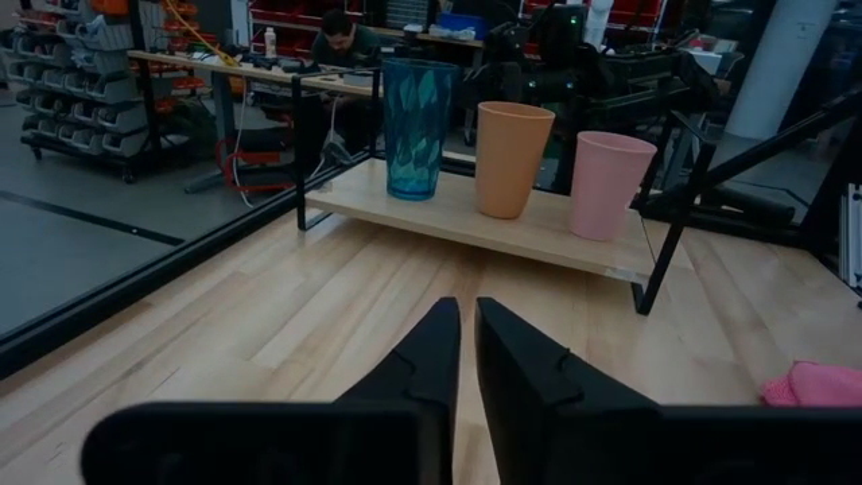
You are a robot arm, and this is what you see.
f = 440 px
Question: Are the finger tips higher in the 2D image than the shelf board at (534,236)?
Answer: no

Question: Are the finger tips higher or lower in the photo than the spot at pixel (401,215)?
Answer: lower

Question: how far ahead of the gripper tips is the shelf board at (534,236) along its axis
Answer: about 36.5 centimeters

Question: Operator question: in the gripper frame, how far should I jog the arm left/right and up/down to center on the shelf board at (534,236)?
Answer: right 10.0 centimeters, down 10.0 centimeters

